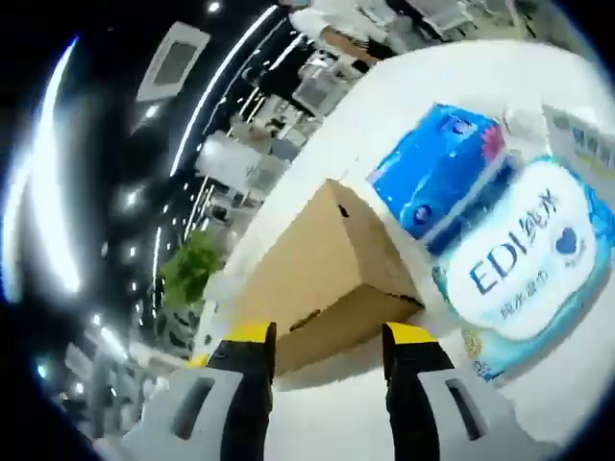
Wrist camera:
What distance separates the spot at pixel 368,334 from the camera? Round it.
Roughly 18 centimetres from the viewpoint.

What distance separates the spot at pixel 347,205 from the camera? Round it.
Roughly 20 centimetres from the viewpoint.

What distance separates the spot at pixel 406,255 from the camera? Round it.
Roughly 21 centimetres from the viewpoint.

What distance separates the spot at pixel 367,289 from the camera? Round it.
Roughly 12 centimetres from the viewpoint.

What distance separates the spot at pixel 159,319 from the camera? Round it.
Roughly 426 centimetres from the viewpoint.

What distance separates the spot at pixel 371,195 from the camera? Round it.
Roughly 31 centimetres from the viewpoint.

